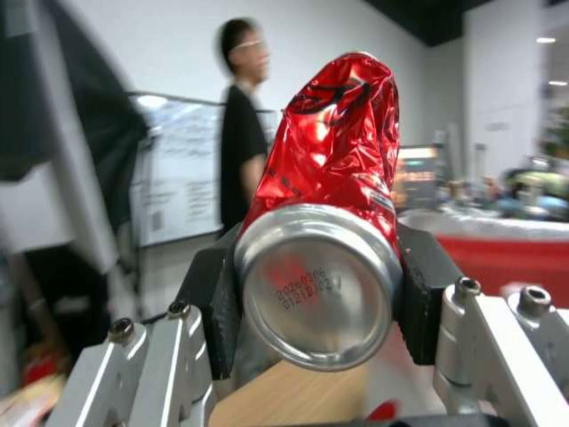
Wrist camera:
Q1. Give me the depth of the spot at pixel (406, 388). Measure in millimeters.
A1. It's 470 millimeters away.

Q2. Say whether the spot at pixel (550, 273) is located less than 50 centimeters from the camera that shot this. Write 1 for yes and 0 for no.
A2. 1

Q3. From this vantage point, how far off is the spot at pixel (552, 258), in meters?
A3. The spot at pixel (552, 258) sits about 0.303 meters away.

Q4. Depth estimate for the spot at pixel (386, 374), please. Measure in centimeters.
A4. I'd say 50.8 centimeters.

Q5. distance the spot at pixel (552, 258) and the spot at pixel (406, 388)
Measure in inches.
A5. Best guess: 10.2 inches.

